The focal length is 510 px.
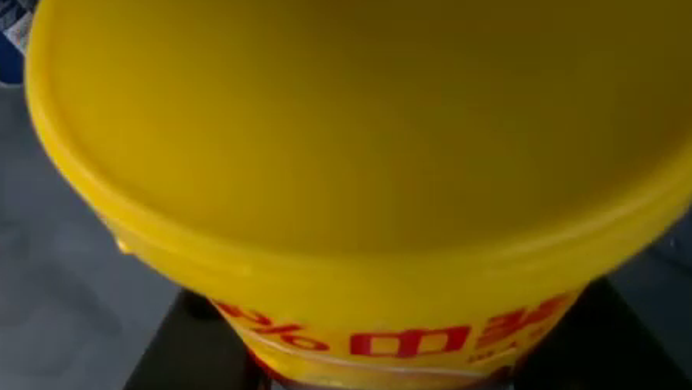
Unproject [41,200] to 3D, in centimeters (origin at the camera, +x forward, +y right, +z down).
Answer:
(32.3, -19.7, 0.4)

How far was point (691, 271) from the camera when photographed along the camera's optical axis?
0.251 meters

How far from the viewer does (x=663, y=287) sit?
25.2 centimetres

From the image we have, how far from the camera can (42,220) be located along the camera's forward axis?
0.314 m

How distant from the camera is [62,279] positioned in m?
0.291

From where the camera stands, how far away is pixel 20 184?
13.05 inches

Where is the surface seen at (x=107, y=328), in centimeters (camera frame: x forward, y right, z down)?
(27.3, -12.9, 7.3)

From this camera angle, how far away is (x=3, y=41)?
35.8 centimetres

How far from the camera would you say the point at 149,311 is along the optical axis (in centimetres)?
27.8

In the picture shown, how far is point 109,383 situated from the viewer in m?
0.257

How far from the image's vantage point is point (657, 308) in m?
0.248
